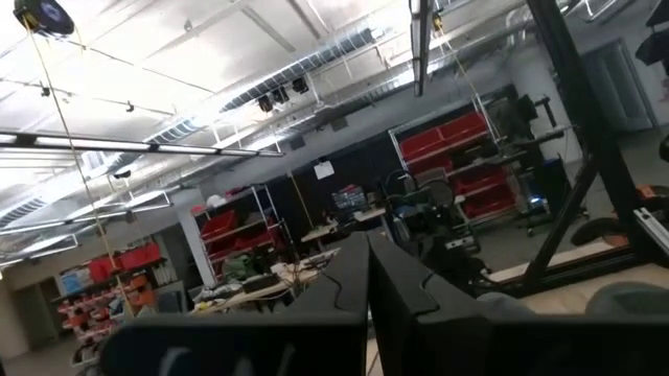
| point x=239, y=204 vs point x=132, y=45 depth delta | 2.09 m |
